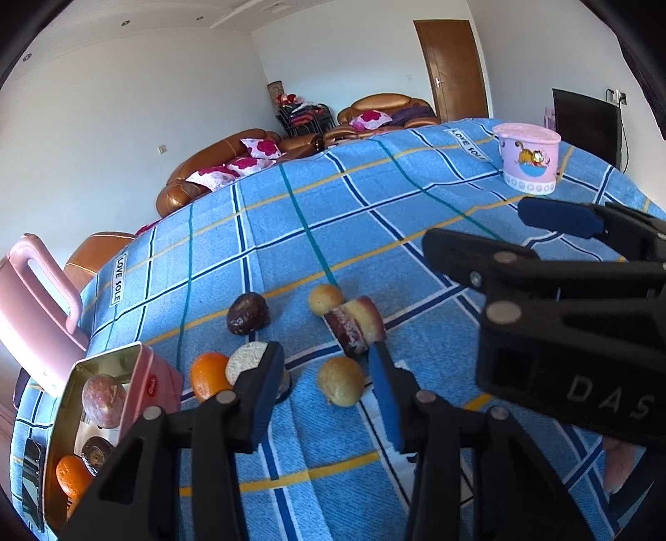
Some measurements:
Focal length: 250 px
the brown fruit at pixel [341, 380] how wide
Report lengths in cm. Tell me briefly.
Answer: Looks like 2.6 cm.
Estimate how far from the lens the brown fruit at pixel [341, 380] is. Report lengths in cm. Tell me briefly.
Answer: The camera is 12.5 cm from the brown fruit at pixel [341, 380].
